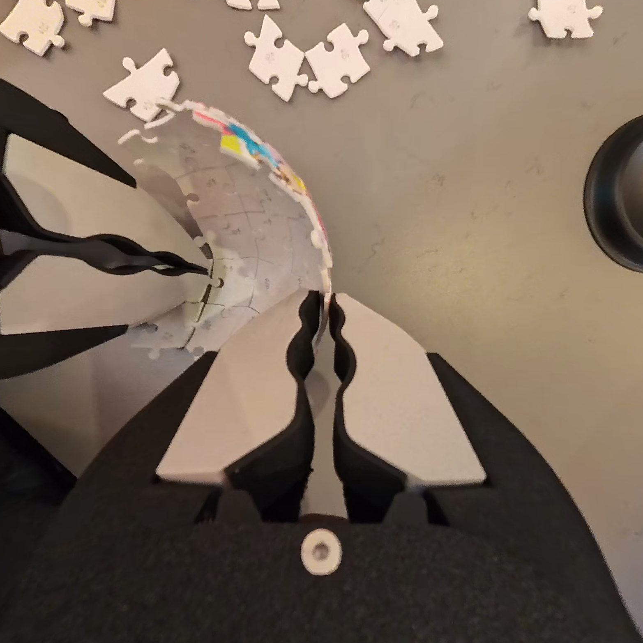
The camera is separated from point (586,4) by 18 centimeters.
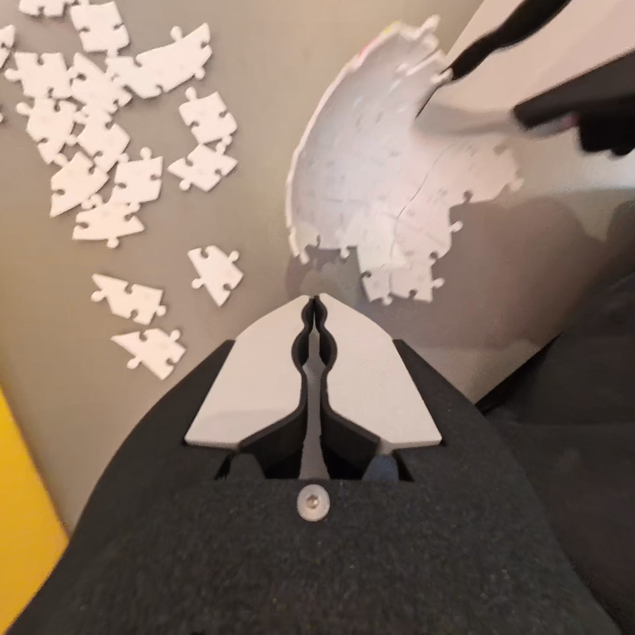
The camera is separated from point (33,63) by 17 centimeters.
